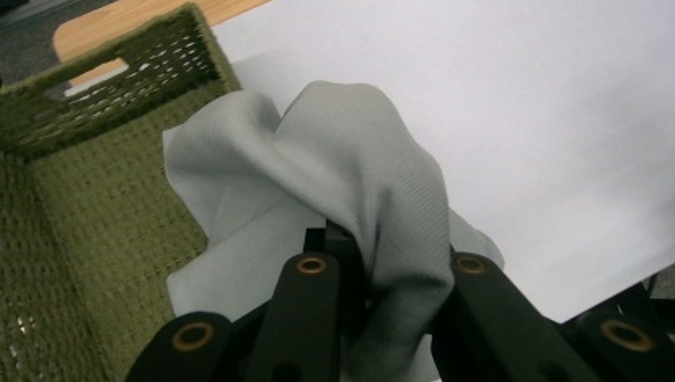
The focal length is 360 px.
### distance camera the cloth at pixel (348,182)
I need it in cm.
9.0

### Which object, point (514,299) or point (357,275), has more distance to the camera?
point (357,275)

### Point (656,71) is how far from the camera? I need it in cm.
43.9

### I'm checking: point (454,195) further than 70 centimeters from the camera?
No.

